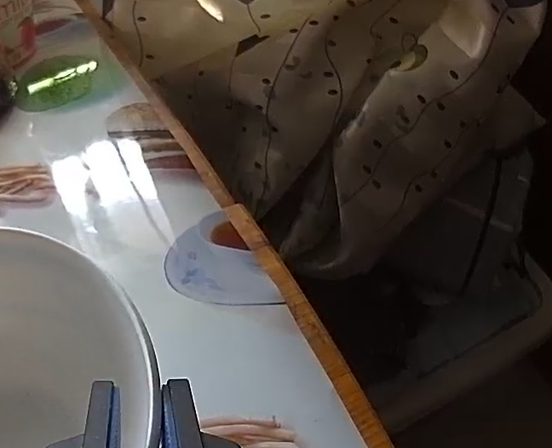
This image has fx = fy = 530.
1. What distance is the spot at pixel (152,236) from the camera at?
24.2 centimetres.
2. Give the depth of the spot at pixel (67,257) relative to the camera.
12.9 centimetres.
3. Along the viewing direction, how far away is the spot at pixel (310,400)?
18.8 centimetres.
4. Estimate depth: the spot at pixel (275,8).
40.3 centimetres.
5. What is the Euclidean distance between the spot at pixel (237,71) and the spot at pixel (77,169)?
21.8 centimetres.
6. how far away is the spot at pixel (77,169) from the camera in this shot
27.9 centimetres.
